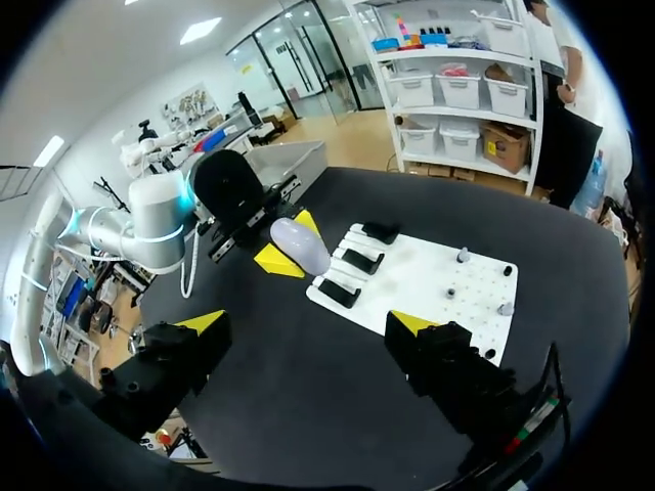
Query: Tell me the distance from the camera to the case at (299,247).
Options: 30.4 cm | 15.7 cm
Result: 15.7 cm
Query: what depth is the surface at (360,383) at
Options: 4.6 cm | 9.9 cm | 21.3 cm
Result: 21.3 cm
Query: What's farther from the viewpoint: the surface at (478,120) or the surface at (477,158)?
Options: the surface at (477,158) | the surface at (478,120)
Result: the surface at (477,158)
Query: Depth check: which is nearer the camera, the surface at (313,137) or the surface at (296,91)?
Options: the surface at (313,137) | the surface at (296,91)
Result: the surface at (313,137)
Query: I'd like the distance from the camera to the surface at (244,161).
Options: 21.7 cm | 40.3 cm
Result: 21.7 cm
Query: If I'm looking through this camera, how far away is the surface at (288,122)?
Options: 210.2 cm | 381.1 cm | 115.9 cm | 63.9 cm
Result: 381.1 cm
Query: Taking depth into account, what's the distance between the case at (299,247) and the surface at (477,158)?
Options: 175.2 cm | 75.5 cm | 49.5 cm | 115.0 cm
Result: 175.2 cm
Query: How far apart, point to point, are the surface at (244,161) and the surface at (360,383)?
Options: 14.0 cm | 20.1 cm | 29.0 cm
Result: 29.0 cm
